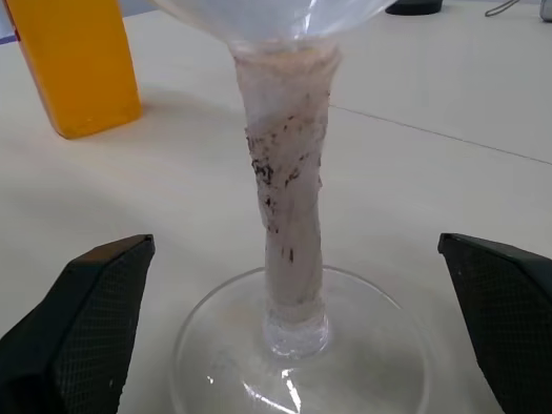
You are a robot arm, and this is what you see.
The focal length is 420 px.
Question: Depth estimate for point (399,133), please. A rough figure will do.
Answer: 23 cm

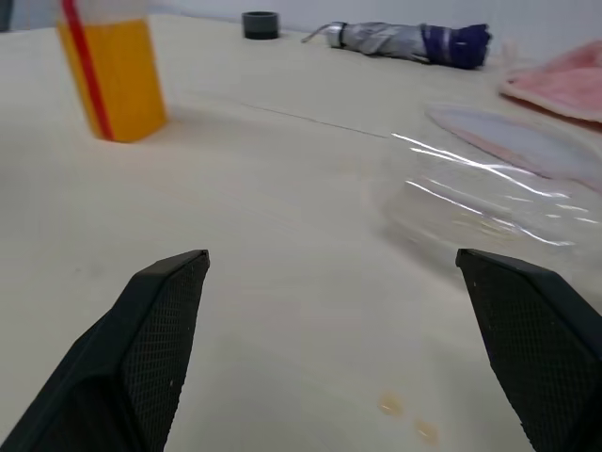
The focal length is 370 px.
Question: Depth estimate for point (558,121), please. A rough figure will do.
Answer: 36 cm

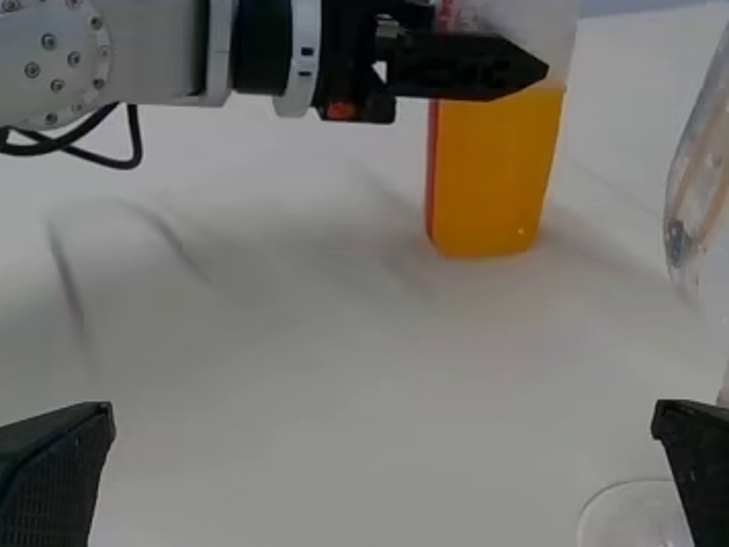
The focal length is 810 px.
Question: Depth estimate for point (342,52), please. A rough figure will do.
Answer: 36 cm

